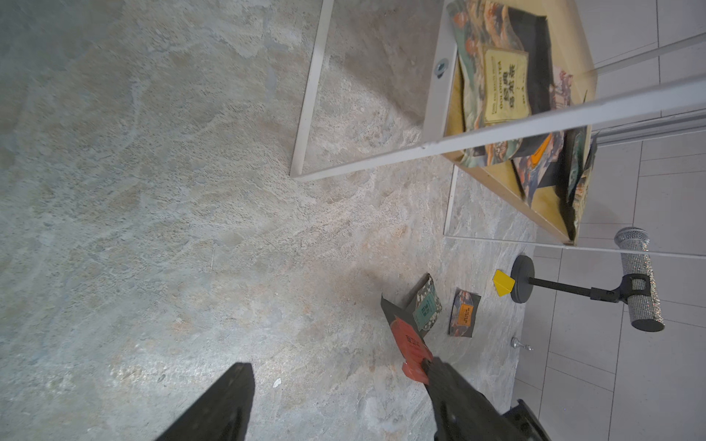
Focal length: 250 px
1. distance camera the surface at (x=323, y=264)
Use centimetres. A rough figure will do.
About 27 cm.
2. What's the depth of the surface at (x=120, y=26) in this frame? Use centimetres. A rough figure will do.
About 16 cm.
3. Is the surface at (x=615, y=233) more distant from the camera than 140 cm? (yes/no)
No.
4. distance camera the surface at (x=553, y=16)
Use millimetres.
About 192 mm.
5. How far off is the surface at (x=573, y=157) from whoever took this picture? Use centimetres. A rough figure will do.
About 22 cm.
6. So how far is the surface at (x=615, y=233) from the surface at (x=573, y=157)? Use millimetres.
About 597 mm.
